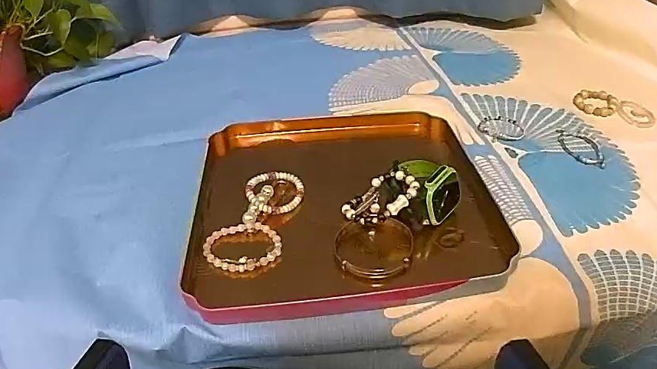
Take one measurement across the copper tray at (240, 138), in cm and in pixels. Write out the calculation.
Actual size ~ 25.7 cm
Opposite edges: (190, 227), (492, 200)
Apparent size = sqrt((492 - 190)**2 + (227 - 200)**2) = 303 px
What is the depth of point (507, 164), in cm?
43.9
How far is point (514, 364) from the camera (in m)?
0.10
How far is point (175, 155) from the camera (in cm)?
49.6
